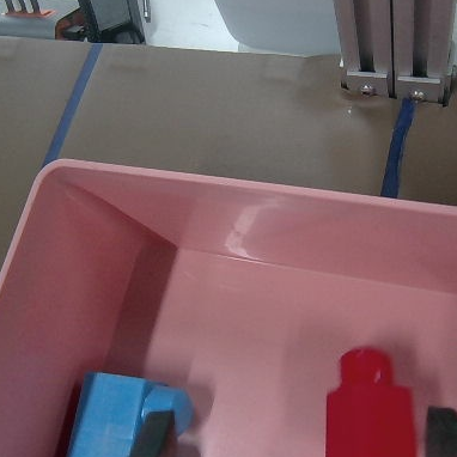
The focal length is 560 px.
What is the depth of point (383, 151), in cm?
34.9
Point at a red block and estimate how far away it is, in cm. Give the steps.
Pixel: (369, 403)
Endpoints: (327, 410), (412, 410)
Span in pixels = 412 - 327 = 85 px
Physical span ~ 4.3 cm
Distance from the camera = focal length * physical span / span in pixels = 560 * 4.3 / 85 = 28.3 cm
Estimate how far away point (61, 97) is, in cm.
43.0
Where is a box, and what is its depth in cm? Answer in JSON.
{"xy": [227, 290], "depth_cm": 34.1}
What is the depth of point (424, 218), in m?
0.23
